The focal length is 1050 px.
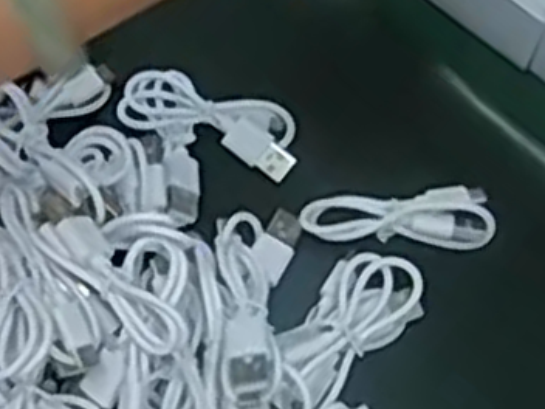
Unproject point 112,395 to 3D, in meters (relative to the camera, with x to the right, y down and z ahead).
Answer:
(-0.054, 0.064, 0.355)

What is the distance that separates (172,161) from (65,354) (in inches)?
3.63

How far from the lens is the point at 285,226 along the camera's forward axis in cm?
40.6

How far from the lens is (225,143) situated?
41.7 cm

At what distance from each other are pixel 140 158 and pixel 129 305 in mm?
64

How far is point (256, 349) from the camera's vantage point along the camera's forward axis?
34.6cm

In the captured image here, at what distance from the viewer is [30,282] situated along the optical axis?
35.3 centimetres

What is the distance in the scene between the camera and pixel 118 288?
0.35m

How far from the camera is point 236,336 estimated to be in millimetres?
353

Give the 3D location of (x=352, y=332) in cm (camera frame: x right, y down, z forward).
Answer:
(2.9, 4.6, 38.1)

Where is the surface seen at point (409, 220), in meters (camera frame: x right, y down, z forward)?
(0.053, 0.006, 0.407)

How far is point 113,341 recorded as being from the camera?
359mm

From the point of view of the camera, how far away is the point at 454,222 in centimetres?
40.8

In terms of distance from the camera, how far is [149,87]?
429mm
